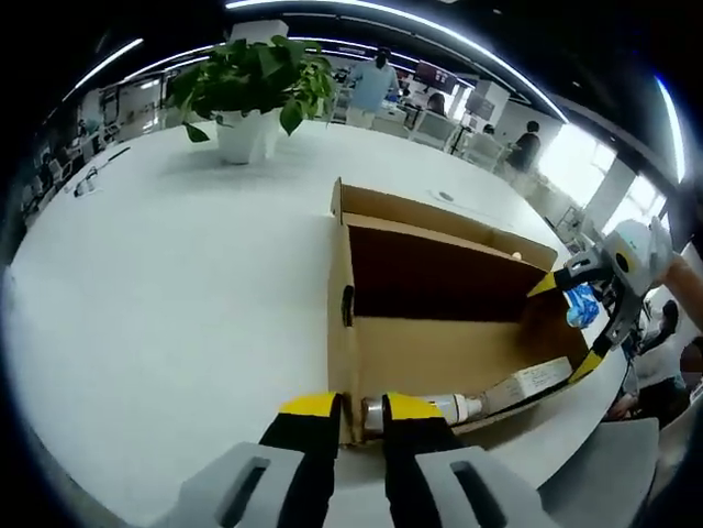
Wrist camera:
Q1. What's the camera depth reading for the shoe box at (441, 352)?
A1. It's about 0.226 m away.

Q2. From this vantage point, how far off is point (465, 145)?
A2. Depth: 2.686 m.

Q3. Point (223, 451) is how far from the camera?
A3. Depth: 0.122 m.

